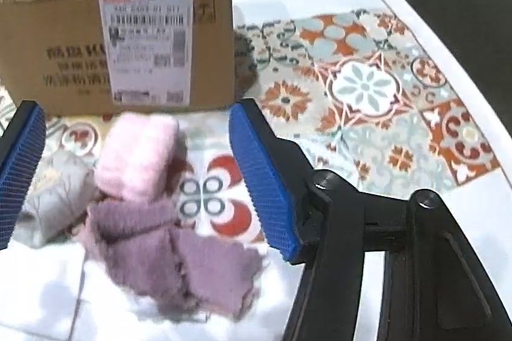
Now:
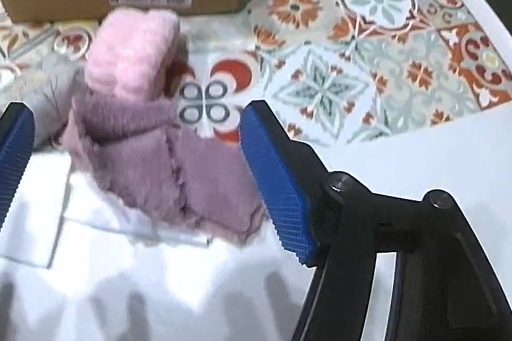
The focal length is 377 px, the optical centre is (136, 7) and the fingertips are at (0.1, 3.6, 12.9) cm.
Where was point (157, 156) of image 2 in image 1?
[162, 252]
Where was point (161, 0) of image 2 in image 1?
[162, 100]
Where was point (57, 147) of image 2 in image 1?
[71, 237]
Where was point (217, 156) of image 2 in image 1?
[214, 249]
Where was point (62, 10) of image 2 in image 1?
[69, 107]
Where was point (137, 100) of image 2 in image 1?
[142, 202]
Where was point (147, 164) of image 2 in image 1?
[153, 259]
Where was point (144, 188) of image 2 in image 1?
[151, 279]
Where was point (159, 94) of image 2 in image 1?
[162, 193]
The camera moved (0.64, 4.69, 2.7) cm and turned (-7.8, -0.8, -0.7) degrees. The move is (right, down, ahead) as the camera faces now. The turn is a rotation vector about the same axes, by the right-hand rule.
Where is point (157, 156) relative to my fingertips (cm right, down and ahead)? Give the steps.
Match in image 1: (162, 252)
Lens distortion: too large to triangulate
Depth by eye ≈ 19.4 cm
Right of the camera ≈ 1.2 cm
Down from the camera ≈ 8.1 cm
From the fingertips = (right, down, depth) - fingertips = (1.2, 8.1, 19.4) - (0.1, 3.6, 12.9) = (1.1, 4.5, 6.5) cm
Between the fingers? no
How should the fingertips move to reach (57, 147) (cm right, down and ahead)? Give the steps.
Match in image 1: (71, 237)
Lens distortion: too large to triangulate
Depth by eye ≈ 25.6 cm
Right of the camera ≈ -5.7 cm
Down from the camera ≈ 10.1 cm
From the fingertips = (right, down, depth) - fingertips = (-5.7, 10.1, 25.6) - (0.1, 3.6, 12.9) = (-5.8, 6.5, 12.7) cm
Between the fingers? no
